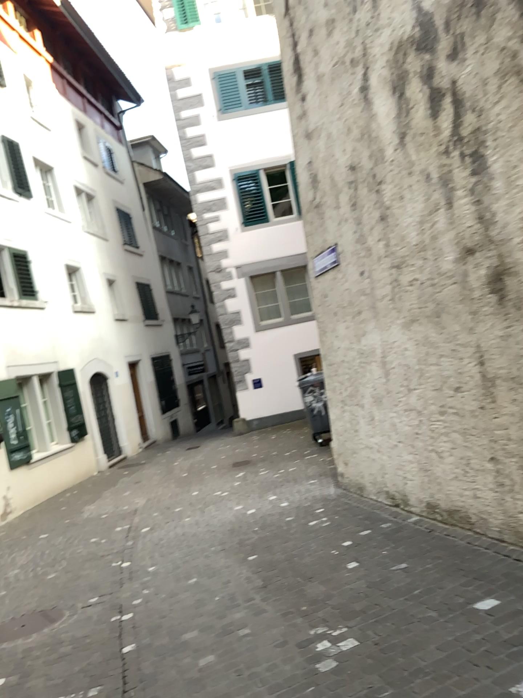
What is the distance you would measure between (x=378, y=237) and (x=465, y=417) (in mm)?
1675

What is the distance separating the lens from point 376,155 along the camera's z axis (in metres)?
4.69

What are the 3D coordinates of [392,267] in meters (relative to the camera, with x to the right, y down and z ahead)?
(1.06, -0.59, 4.68)

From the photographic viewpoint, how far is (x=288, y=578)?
14.1 ft

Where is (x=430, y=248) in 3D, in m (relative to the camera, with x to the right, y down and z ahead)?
(1.18, -0.65, 4.06)

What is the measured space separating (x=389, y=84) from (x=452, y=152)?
3.43ft

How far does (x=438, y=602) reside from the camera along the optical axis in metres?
3.20

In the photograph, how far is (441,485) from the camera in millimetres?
4465

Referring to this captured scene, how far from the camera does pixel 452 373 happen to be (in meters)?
4.07

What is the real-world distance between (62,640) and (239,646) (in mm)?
1624

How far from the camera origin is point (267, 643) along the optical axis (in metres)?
3.31

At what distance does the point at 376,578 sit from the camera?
3.82 meters

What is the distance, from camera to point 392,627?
307cm

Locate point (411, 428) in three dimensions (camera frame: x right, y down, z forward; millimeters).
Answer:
(1251, 717, 4844)

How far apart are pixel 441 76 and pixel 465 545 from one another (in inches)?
120

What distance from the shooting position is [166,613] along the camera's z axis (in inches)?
168

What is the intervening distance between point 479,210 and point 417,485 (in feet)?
8.00
